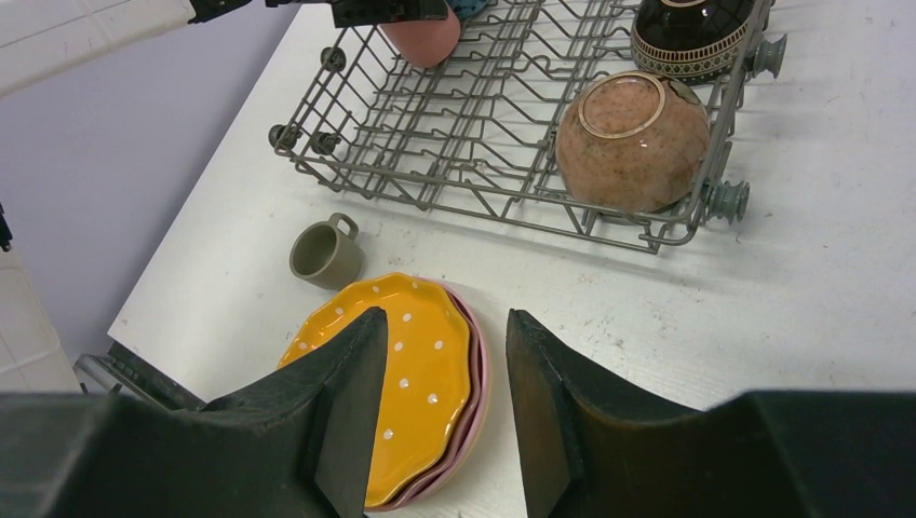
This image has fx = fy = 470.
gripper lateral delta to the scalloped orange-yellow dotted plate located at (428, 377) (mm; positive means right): -18
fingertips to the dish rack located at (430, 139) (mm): 437
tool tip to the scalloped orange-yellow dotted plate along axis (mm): 87
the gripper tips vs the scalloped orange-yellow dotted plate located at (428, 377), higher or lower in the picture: higher
